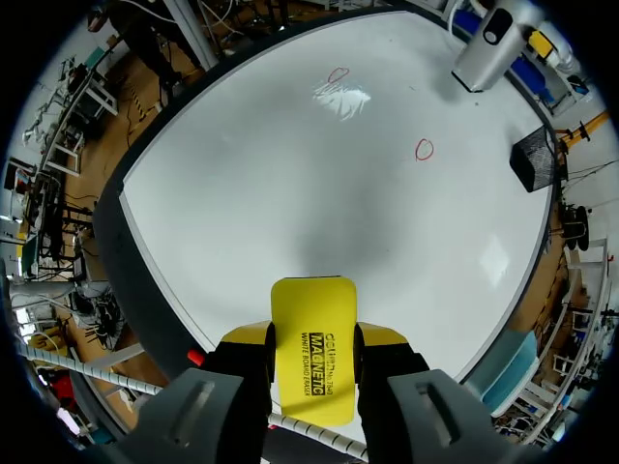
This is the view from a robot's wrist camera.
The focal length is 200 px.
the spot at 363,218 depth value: 20.3 centimeters
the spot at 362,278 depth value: 19.7 centimeters
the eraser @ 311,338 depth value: 9.7 centimeters
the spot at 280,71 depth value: 23.1 centimeters
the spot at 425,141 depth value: 21.0 centimeters
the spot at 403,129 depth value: 21.3 centimeters
